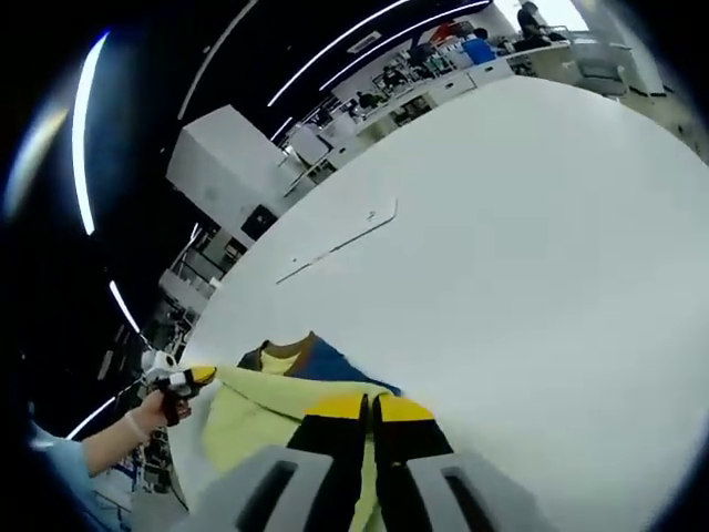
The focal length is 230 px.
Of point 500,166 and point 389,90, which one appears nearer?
point 500,166

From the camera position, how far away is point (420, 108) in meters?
3.355

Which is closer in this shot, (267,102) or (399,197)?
(399,197)

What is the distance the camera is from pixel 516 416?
85mm

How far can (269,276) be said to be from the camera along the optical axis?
0.531m

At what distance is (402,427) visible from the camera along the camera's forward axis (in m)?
0.076

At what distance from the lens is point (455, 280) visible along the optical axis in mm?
167

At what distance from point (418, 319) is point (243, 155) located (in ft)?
9.906

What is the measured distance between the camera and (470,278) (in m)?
0.159

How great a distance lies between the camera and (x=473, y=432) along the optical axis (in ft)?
0.310

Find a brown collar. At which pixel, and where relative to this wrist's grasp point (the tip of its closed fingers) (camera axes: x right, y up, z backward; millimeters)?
[290,349], offset (-98, -21, -126)

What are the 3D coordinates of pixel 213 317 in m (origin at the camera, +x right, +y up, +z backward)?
(-0.674, -0.149, -0.865)

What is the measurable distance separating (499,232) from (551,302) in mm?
78

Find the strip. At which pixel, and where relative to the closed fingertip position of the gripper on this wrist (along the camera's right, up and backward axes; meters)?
(360, 234), offset (-0.019, 0.125, -0.197)

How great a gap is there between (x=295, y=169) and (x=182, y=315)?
434.5 centimetres

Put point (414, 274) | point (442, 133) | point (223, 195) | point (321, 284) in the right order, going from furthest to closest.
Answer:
point (223, 195) → point (442, 133) → point (321, 284) → point (414, 274)

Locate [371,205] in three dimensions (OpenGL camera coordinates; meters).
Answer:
(0.009, 0.128, -0.369)

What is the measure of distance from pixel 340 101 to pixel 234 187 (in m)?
4.389

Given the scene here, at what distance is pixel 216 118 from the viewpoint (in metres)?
1.983
